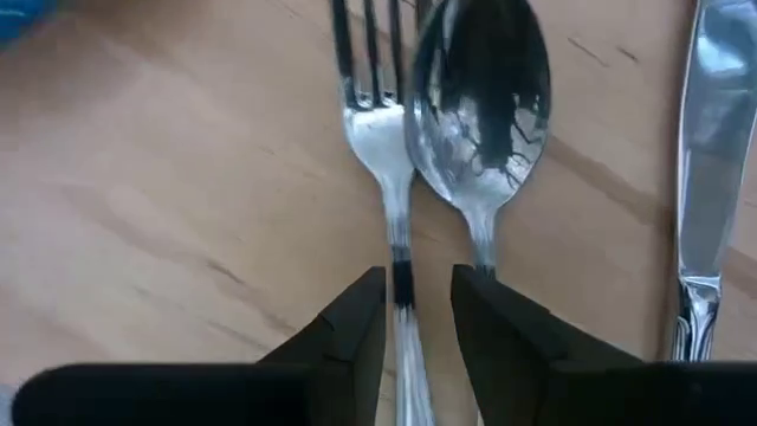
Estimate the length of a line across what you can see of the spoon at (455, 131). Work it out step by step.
Physical span ≈ 3.9 cm
Endpoints: (404, 125), (544, 143)
Span in pixels = √((544 − 404)² + (143 − 125)²) = 141 px
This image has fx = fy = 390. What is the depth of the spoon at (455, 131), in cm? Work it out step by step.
Depth = focal length × physical span ÷ span in pixels = 390 × 3.9 ÷ 141 = 10.8 cm
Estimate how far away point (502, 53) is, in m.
0.103
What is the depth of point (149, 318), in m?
0.122
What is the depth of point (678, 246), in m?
0.109
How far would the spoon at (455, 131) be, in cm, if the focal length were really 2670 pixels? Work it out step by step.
Depth = focal length × physical span ÷ span in pixels = 2670 × 3.9 ÷ 141 = 73.9 cm
